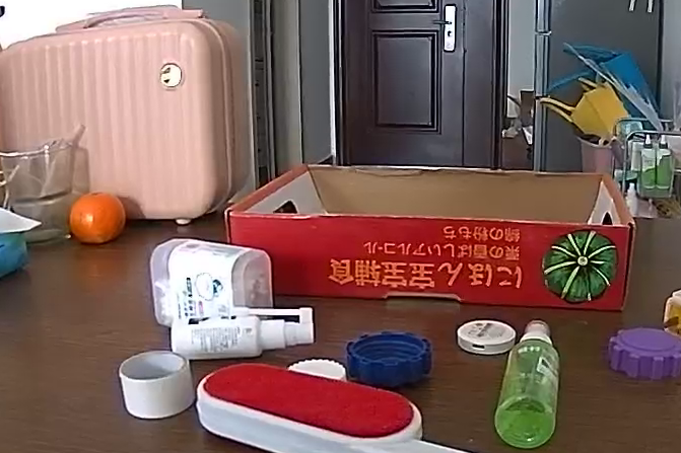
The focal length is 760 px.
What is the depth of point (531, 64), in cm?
487.0
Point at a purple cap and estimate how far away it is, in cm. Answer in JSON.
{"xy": [648, 354], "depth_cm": 48.1}
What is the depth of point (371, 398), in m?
0.394
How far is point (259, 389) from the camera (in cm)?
40.1
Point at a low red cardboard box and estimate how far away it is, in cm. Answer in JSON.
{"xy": [473, 235], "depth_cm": 58.3}
